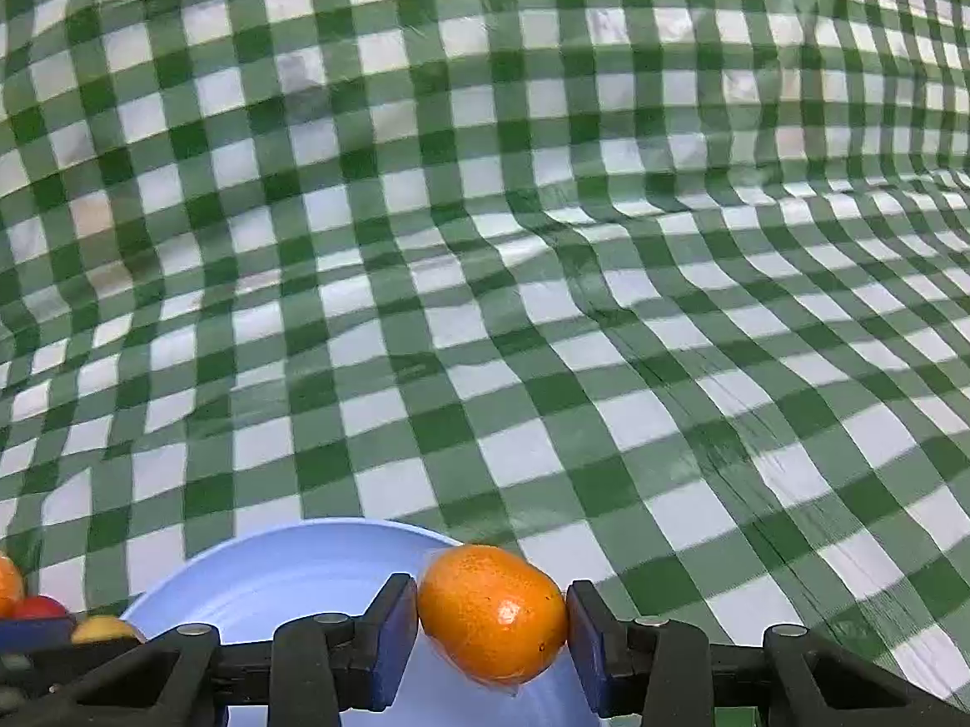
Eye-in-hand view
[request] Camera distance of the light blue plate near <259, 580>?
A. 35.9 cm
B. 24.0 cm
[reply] B
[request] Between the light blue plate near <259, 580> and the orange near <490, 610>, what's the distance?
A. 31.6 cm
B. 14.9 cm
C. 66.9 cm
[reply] B
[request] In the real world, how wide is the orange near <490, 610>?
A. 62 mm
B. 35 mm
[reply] B
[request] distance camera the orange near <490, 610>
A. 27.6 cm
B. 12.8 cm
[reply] B
